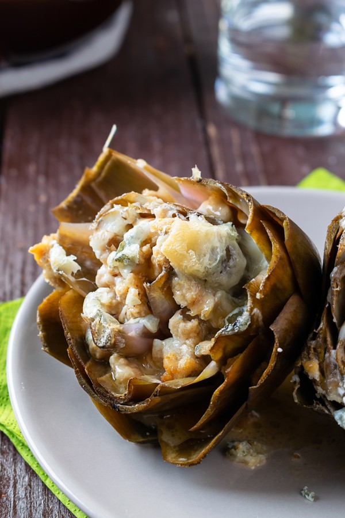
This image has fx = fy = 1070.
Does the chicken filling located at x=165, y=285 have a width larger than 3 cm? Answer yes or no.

Yes.

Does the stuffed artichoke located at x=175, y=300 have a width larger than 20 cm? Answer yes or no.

No.

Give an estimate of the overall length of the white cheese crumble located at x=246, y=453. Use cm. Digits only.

1.2

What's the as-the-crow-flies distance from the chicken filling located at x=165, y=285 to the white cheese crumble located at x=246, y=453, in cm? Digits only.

5.6

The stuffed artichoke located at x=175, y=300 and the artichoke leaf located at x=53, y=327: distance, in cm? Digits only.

4.4

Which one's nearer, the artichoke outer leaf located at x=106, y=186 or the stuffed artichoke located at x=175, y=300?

stuffed artichoke

